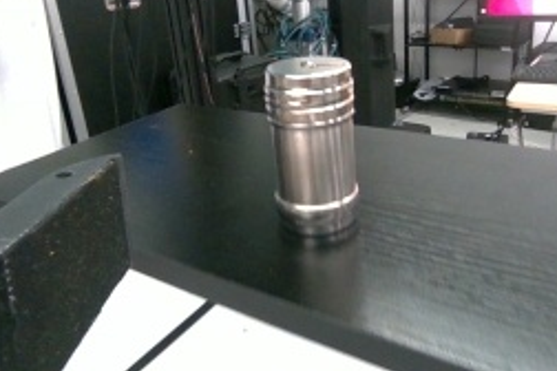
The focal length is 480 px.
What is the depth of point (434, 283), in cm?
19.2
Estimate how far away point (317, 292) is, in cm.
19.2
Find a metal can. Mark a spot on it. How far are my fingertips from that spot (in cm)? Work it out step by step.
Where the fingertips would meet: pixel (353, 170), depth ≈ 11.2 cm
Metal can: pixel (308, 82), depth ≈ 20.6 cm
Forward = object depth - fingertip depth = 20.6 - 11.2 = 9.4 cm
Right of the fingertips ≈ -1.2 cm
Down from the fingertips ≈ -3.2 cm
Straight-line distance = √(forward² + right² + down²) = √(9.4² + (-1.2)² + (-3.2)²) = 10.0 cm
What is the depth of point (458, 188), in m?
0.27
